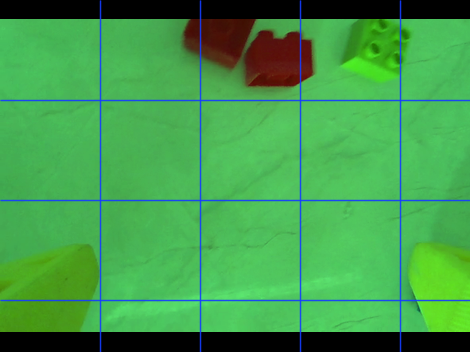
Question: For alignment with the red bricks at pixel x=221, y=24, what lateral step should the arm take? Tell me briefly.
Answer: From here, 1.5 cm to the left.

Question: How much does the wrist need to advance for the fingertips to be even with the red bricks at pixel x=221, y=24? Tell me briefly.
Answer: 10.7 cm in the pointing direction.

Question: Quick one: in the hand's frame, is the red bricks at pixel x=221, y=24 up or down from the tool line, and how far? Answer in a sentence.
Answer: That's 5.6 cm up, gripper frame.

